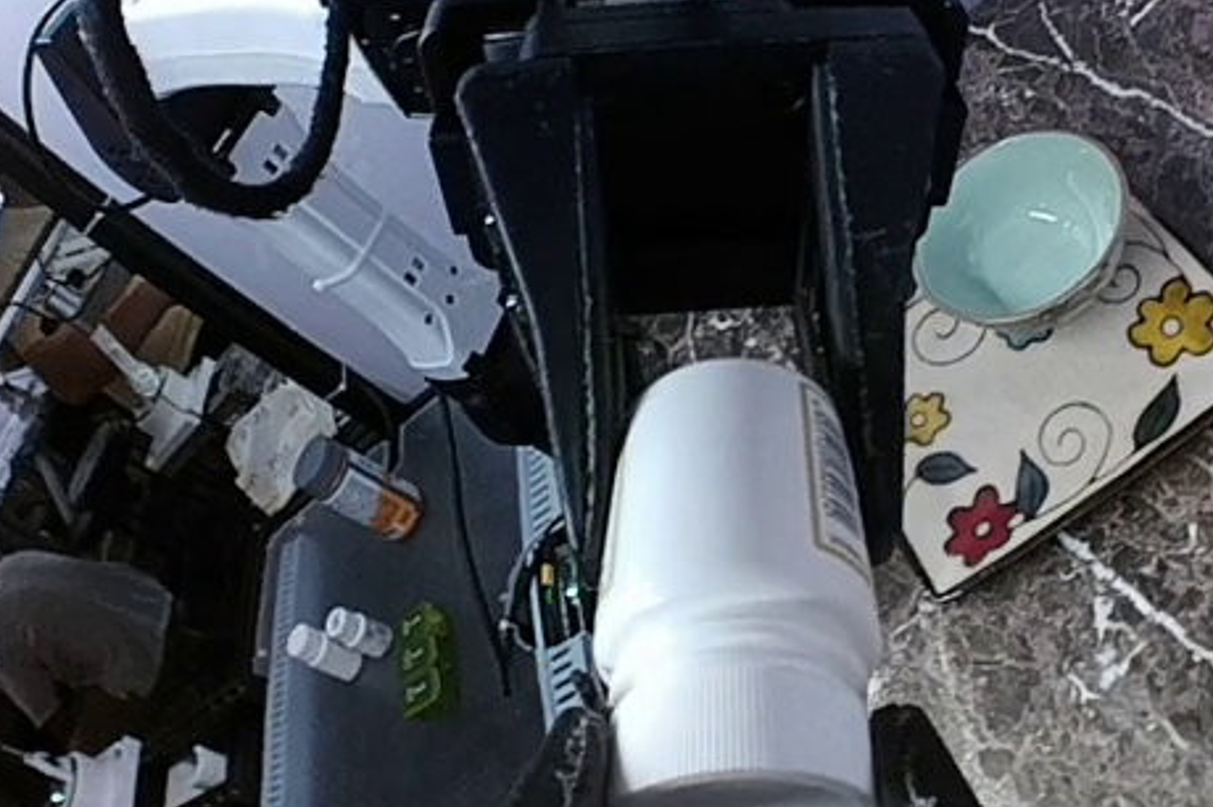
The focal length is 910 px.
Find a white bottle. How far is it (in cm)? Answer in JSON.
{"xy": [737, 636], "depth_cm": 8.6}
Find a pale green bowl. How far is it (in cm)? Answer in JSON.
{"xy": [1016, 254], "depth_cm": 47.0}
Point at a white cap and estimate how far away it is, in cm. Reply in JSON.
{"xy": [742, 789], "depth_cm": 7.5}
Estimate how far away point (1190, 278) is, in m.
0.421
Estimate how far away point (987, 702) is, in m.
0.378
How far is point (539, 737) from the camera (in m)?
0.516
